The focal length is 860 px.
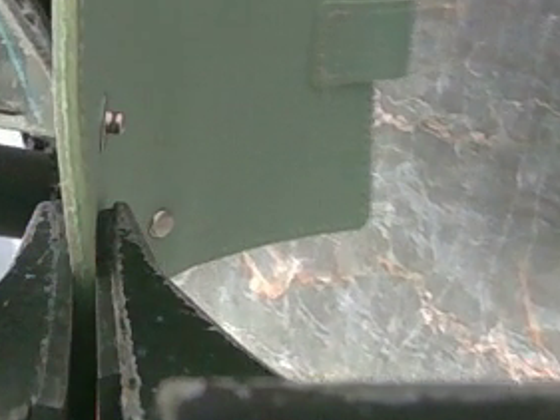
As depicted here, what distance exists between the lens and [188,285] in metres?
0.411

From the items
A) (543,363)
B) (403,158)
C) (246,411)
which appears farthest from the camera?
(403,158)

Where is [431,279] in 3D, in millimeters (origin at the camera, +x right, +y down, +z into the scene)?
(43, 20, 274)

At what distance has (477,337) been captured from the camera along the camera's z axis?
255 mm

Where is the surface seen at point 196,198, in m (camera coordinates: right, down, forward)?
(-0.016, -0.002, 0.160)

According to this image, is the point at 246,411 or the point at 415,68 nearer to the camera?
the point at 246,411

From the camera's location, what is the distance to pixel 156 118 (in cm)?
14.8

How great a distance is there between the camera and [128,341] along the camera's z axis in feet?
0.287

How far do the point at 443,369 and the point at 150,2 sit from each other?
0.160 metres

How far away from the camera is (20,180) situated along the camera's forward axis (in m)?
0.554

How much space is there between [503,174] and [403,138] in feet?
0.149

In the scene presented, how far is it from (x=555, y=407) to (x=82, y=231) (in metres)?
0.091

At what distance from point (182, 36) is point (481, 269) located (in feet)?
0.447

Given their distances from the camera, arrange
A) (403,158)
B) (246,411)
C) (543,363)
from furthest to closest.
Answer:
(403,158) → (543,363) → (246,411)

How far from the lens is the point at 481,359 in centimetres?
25.3

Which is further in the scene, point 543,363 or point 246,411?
point 543,363

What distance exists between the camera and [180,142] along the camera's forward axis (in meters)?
0.154

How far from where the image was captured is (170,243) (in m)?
0.156

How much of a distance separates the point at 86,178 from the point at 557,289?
14.5 cm

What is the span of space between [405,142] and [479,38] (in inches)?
1.61

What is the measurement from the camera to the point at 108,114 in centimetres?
13.7

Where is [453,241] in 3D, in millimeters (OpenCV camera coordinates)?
(48, 8, 267)
